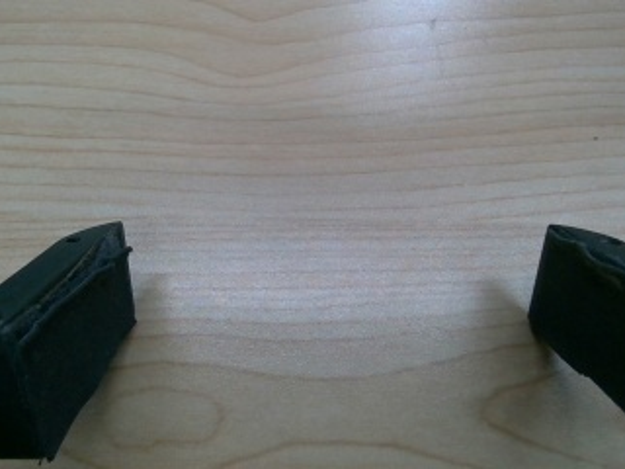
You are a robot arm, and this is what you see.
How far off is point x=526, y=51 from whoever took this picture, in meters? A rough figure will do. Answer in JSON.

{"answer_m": 0.14}

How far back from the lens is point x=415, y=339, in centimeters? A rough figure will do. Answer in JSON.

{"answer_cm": 10}

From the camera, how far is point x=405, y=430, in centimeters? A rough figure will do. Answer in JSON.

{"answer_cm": 9}

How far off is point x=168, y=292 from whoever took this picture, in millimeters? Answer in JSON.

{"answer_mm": 98}

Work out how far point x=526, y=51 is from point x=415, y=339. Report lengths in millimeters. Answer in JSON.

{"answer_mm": 100}

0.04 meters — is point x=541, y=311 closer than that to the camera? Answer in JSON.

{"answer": false}

